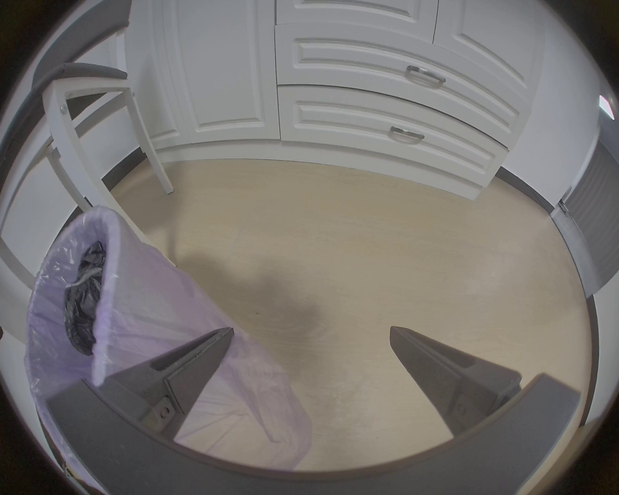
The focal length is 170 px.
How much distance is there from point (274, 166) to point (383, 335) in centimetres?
59.8

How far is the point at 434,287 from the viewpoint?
304 millimetres

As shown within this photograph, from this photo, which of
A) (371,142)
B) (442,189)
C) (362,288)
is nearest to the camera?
(362,288)

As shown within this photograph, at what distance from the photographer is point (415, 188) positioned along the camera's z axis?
1.682ft

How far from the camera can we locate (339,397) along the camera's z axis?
200mm

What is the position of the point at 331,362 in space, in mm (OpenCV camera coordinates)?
(36, 181, 233)

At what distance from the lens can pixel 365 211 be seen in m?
0.43

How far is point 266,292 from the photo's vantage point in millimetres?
299

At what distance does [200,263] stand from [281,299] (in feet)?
0.67

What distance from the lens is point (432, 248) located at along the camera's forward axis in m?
0.36

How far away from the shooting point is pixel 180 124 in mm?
463

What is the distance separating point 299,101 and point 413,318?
0.62 m

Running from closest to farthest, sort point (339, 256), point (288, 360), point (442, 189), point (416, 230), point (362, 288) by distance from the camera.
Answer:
point (288, 360), point (362, 288), point (339, 256), point (416, 230), point (442, 189)

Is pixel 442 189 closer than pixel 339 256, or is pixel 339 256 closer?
pixel 339 256

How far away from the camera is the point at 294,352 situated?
0.24 metres

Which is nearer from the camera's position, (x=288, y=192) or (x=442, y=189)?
(x=288, y=192)

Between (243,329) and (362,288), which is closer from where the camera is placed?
(243,329)

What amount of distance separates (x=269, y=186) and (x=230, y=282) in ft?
1.02

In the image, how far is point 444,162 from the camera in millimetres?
431

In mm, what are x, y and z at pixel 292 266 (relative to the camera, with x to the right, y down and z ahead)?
(-32, 37, 332)

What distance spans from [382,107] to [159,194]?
2.637 ft

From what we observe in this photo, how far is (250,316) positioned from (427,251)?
1.369 ft

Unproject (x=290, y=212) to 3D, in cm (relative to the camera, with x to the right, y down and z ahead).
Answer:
(-4.7, -9.0, 42.1)
